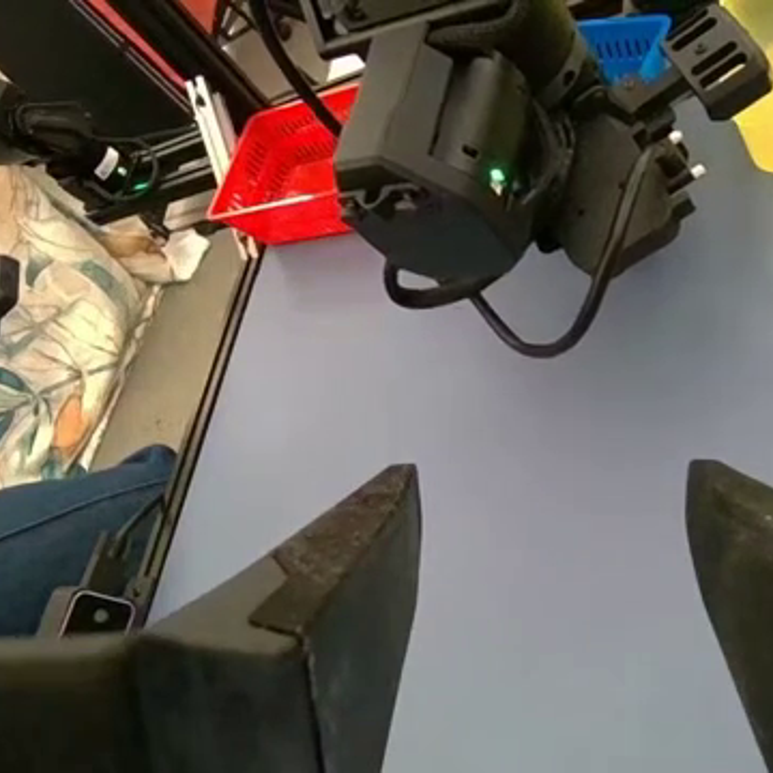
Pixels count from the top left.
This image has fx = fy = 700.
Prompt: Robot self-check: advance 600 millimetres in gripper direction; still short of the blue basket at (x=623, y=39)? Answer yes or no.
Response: no

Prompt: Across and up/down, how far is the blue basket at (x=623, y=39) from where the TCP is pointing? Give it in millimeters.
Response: 78 millimetres right and 103 millimetres up

